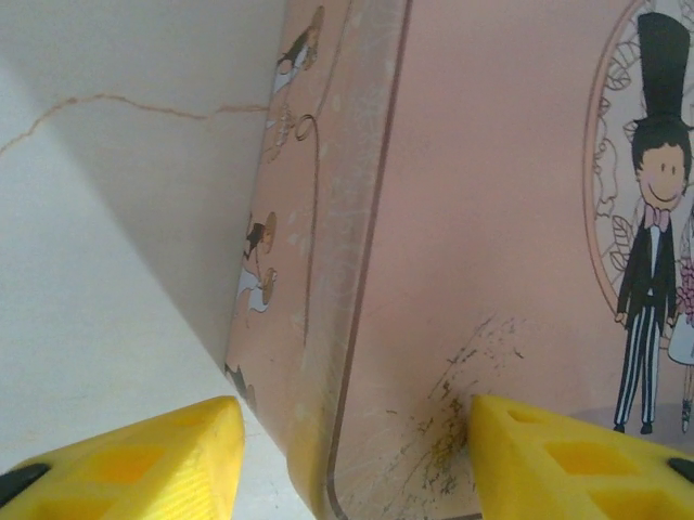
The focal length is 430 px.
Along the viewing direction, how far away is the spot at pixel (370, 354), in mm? 79 mm
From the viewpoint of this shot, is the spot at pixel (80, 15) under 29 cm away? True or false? true
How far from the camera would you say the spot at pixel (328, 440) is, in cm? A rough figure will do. 8 cm
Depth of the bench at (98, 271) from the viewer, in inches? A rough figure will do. 5 in
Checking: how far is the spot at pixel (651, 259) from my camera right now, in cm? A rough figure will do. 12 cm
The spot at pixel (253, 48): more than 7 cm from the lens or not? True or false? true
